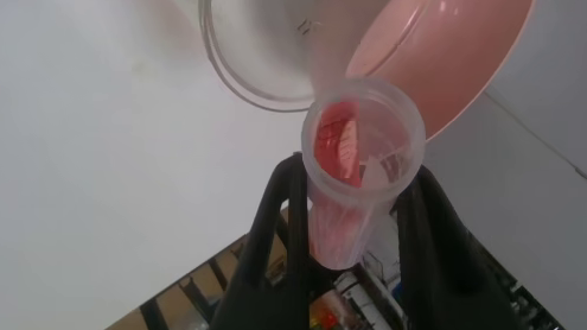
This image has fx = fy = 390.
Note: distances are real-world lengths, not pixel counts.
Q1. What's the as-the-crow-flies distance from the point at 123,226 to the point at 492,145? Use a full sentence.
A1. distance from the point at 123,226 to the point at 492,145 is roughly 16.2 in

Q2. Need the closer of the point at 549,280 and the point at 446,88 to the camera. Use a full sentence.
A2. Of the point at 549,280 and the point at 446,88, the shallower in depth is the point at 446,88.

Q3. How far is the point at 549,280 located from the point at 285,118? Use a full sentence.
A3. The estimated distance from the point at 285,118 to the point at 549,280 is 17.2 in.

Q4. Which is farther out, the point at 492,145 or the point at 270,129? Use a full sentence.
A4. Given the point at 492,145 and the point at 270,129, the farther one from the lens is the point at 492,145.

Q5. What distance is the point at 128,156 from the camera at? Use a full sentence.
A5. The distance between the lens and the point at 128,156 is 9.6 in.

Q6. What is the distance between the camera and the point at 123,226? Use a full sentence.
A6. The point at 123,226 is at a depth of 11.3 in.

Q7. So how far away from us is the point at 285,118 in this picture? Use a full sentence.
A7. Along the camera's viewing axis, the point at 285,118 is 11.8 in out.

